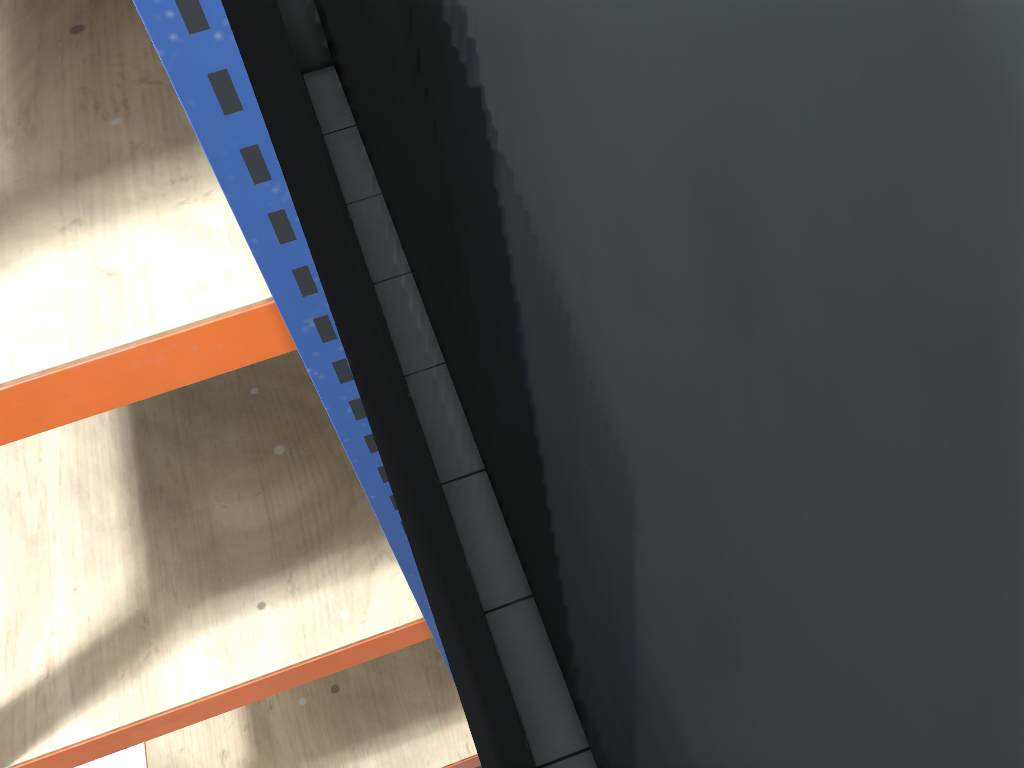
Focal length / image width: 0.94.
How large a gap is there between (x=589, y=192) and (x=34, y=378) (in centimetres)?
28.6

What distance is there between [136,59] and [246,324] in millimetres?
242

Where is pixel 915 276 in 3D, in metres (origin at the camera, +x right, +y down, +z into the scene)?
(0.078, -0.021, 0.186)

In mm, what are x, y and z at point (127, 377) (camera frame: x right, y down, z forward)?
(-197, -3, 494)

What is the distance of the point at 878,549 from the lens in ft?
0.800

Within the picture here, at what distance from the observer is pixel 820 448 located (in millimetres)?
259

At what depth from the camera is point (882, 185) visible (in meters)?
0.187

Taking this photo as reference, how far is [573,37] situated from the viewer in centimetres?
35.7

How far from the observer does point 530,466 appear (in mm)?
1052

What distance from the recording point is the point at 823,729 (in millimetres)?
338

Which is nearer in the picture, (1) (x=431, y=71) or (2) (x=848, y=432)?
(2) (x=848, y=432)

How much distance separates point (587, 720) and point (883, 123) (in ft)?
4.712

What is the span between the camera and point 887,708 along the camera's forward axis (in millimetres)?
273

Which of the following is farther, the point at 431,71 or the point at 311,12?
the point at 311,12

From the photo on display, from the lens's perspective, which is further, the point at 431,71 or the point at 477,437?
the point at 477,437

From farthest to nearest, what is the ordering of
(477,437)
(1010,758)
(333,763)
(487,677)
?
(477,437)
(333,763)
(1010,758)
(487,677)

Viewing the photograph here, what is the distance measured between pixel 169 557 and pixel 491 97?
55.6cm

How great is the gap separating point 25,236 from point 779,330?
441 mm

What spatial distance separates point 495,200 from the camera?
26.41 inches

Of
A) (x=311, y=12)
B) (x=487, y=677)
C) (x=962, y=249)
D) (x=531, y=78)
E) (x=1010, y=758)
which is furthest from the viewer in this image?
(x=311, y=12)

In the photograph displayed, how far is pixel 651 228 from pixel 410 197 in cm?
120.8

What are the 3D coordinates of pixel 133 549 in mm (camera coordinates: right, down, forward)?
(-352, 154, 899)

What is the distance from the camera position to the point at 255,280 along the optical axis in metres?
0.494
